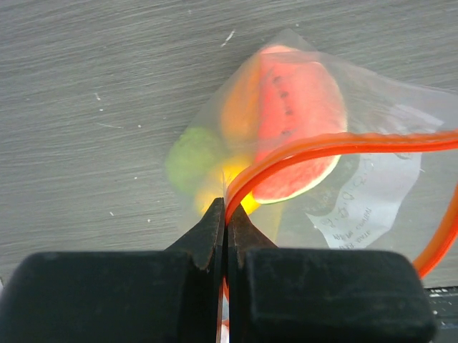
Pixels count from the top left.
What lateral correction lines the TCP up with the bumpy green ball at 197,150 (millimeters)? 40 millimetres left
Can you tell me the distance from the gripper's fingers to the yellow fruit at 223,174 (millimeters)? About 231 millimetres
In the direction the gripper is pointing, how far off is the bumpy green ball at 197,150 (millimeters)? About 181 millimetres
